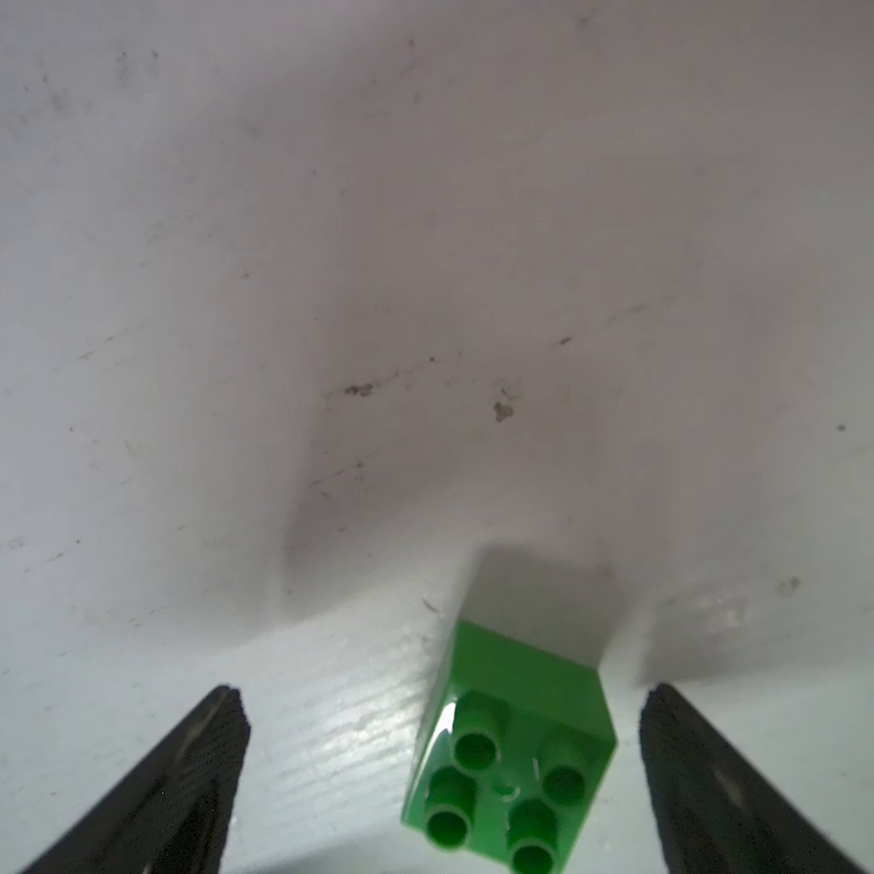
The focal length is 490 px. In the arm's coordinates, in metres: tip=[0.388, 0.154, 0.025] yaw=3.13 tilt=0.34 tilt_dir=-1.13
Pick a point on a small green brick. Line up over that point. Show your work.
Small green brick: at (511, 749)
Going straight down, the gripper lands at: (446, 711)
Gap right in the image ≈ 0.012 m
Gap up in the image ≈ -0.004 m
Image right, in the arm's axes = (cos(yaw), sin(yaw)) = (cos(3.13), sin(3.13)) = (-1.000, 0.012)
Image up, in the arm's axes = (-sin(yaw), cos(yaw)) = (-0.012, -1.000)
Move = gap right × image right + gap up × image up = 0.012 × (-1.000, 0.012) + (-0.004) × (-0.012, -1.000) = (-0.012, 0.004) m
New position = tip + move = (0.388, 0.154) + (-0.012, 0.004) = (0.376, 0.158) m
Length of the move = √((-0.012)² + 0.004²) = 0.013 m
Lined up to begin with (within 0.02 m)? 0.013 < 0.02, so yes
